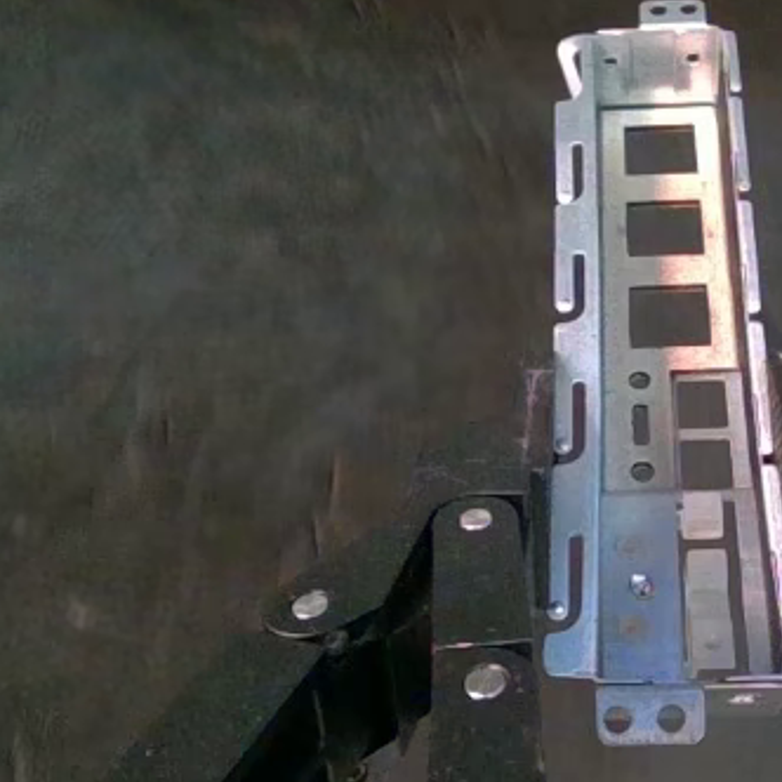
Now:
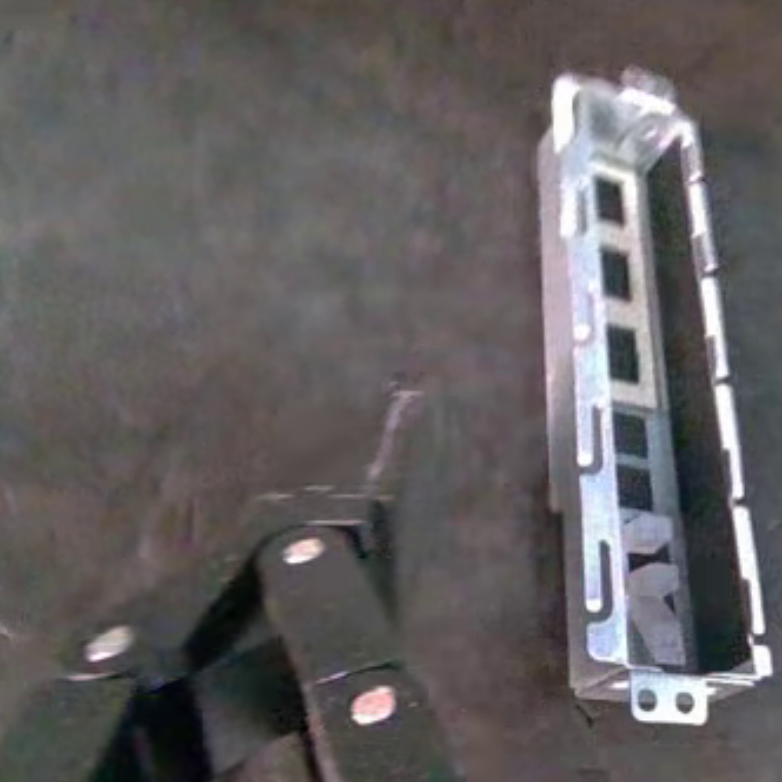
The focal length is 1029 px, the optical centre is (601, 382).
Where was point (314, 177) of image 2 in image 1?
[240, 137]
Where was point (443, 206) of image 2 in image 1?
[357, 154]
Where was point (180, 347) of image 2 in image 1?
[138, 288]
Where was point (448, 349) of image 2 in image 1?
[373, 277]
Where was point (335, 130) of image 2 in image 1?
[254, 95]
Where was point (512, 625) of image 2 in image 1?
hidden
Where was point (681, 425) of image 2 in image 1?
moved
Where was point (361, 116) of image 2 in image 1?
[276, 81]
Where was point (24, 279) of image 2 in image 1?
out of view
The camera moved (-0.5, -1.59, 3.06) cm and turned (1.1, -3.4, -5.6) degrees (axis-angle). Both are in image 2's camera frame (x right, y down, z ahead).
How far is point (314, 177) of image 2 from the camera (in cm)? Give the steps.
In image 1: (240, 137)
Lens distortion: small
With the camera's turn undone = (240, 137) rotated by (-1.1, 3.4, 5.6) degrees = (333, 132)
Parallax in y = 132 - 177 = -45 px
Pixels from centre = 132 - 382 = -250 px
Depth = (focal length * move down - pixels from centre * move ahead) / parallax = (1029 * (-1.59) - (-250) * 3.06) / (-45) = (-1636.11 - (-765)) / (-45) = -871.11 / (-45) = 19.4 cm
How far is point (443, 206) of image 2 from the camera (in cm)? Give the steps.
In image 1: (357, 154)
Lens distortion: small
With the camera's turn undone = (357, 154) rotated by (-1.1, 3.4, 5.6) degrees = (443, 158)
Parallax in y = 158 - 206 = -48 px
Pixels from centre = 158 - 382 = -224 px
Depth = (focal length * move down - pixels from centre * move ahead) / parallax = (1029 * (-1.59) - (-224) * 3.06) / (-48) = (-1636.11 - (-685.44)) / (-48) = -950.67 / (-48) = 19.8 cm
